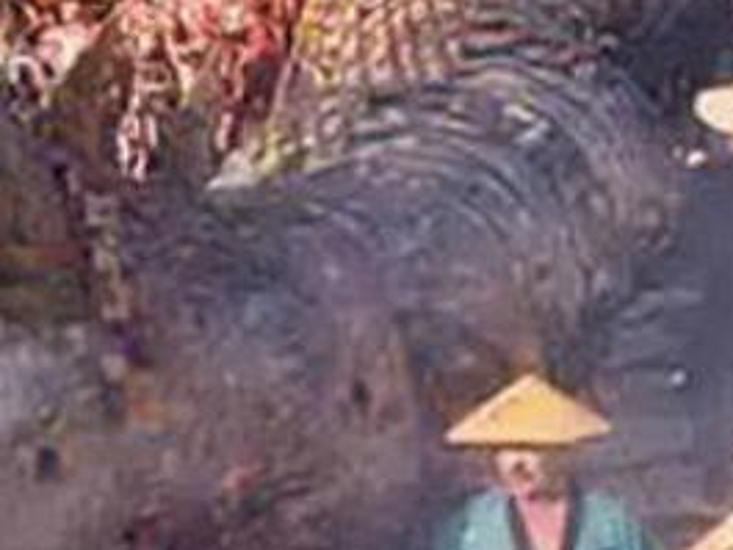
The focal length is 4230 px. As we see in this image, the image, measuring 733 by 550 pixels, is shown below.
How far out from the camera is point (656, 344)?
15.9 metres

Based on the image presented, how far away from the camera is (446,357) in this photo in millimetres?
9351

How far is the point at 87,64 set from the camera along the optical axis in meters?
8.01

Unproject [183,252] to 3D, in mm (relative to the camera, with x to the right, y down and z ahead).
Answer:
(-358, -43, 8277)

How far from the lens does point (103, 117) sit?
806 cm

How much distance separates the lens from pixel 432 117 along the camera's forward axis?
34.2ft

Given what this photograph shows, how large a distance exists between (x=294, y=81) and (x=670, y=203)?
4.46 feet

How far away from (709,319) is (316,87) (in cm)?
571

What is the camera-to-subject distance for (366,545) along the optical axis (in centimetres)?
895

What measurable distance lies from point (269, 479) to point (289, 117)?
218 centimetres

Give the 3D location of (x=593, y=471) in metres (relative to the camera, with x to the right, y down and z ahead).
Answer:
(0.73, 0.64, 13.71)

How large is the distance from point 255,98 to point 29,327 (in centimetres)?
584

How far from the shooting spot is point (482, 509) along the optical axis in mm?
8596

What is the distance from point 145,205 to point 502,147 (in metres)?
2.31

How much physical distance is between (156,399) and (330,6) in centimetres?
330

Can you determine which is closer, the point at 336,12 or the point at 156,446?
the point at 156,446

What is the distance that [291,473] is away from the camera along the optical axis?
8508 mm

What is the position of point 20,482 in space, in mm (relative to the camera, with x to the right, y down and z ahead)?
(-621, 373, 7580)

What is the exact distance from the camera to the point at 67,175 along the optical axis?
25.6ft
